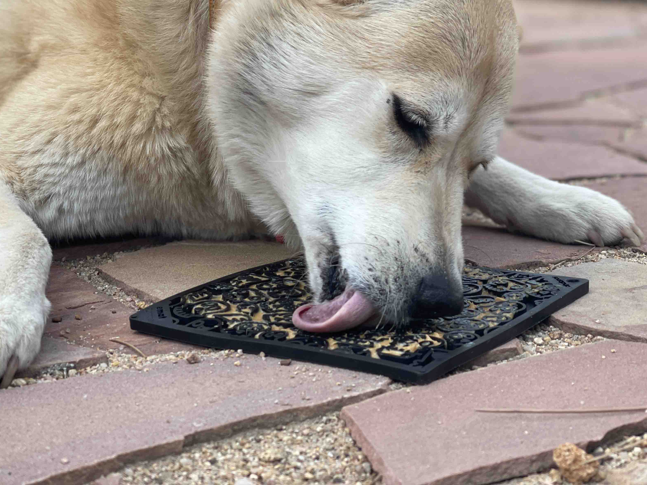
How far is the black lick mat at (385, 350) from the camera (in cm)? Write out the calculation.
Edges: (134, 313), (530, 327)
Physical size ≈ 25.9 cm
Size in the image = √((530 - 134)² + (327 - 313)²) = 396 px
Focal length ≈ 1320 px
Depth = focal length · physical size / size in the image = 1320 · 25.9 / 396 = 86.3 cm
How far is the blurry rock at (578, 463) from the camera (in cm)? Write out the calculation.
Edges: (554, 462), (598, 462)
Physical size ≈ 2.4 cm
Size in the image = 598 - 554 = 44 px
Depth = focal length · physical size / size in the image = 1320 · 2.4 / 44 = 72.0 cm
